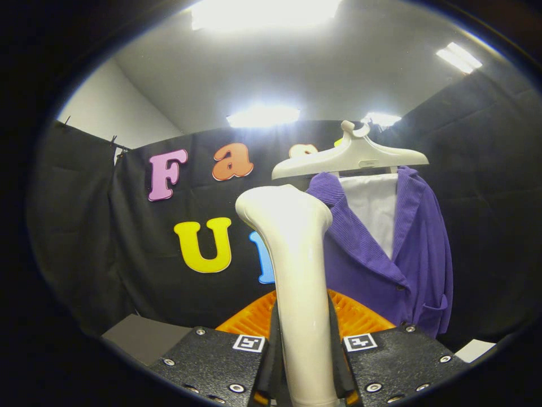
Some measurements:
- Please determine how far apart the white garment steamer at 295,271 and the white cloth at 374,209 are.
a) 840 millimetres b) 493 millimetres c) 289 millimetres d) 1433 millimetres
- c)
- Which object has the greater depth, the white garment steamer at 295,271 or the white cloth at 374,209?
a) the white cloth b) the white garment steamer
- a)
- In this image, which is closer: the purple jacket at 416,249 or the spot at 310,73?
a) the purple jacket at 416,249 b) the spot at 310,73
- a)
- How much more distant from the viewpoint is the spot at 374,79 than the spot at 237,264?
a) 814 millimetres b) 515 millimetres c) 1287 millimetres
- a)
